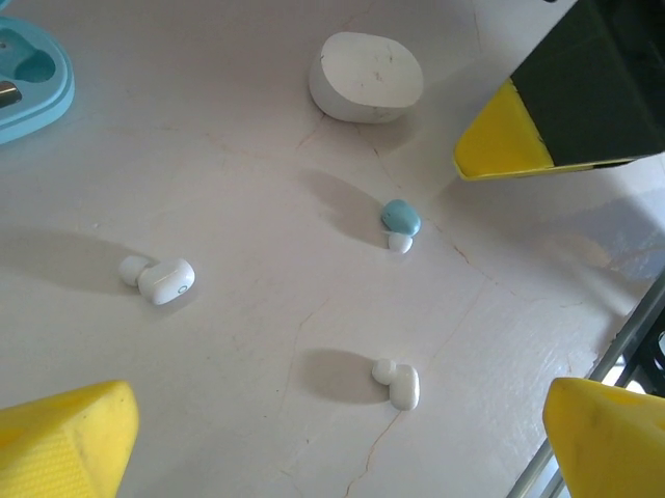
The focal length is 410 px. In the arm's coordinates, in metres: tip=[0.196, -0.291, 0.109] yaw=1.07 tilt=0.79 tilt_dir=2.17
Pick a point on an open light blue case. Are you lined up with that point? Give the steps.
Open light blue case: pixel (26, 78)
Going straight down, the gripper lands at: (249, 375)
Offset right in the picture ≈ -0.092 m
Offset up in the picture ≈ 0.109 m
Picture right, in the arm's axes = (cos(yaw), sin(yaw)) = (cos(1.07), sin(1.07)) = (0.480, 0.877)
Picture up, in the arm's axes = (-sin(yaw), cos(yaw)) = (-0.877, 0.480)
Move = offset right × picture right + offset up × picture up = -0.092 × (0.480, 0.877) + 0.109 × (-0.877, 0.480) = (-0.140, -0.028) m
New position = tip + move = (0.196, -0.291) + (-0.140, -0.028) = (0.056, -0.319) m
Length of the move = √((-0.140)² + (-0.028)²) = 0.143 m
Lined up (within 0.02 m)? 0.143 ≥ 0.02, so no
